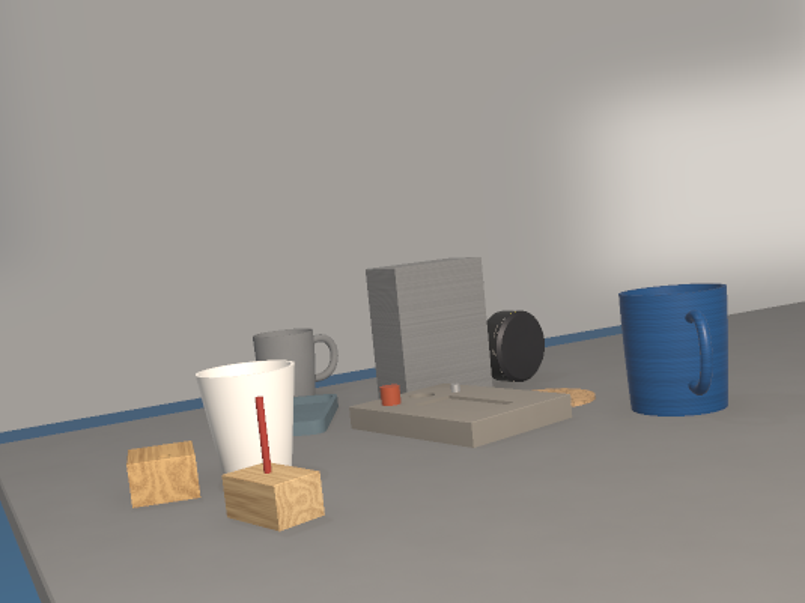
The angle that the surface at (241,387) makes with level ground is 82°.
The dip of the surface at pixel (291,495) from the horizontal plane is 90°.
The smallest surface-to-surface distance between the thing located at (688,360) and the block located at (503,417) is 6 cm.
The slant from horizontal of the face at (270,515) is 89°.
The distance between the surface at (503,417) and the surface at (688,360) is 17 cm.
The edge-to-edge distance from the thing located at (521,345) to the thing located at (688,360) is 19 cm.
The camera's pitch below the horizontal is 5°.
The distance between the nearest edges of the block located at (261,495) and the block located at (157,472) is 7 cm.
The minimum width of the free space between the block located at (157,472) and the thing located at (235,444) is 2 cm.
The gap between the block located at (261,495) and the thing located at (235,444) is 7 cm.
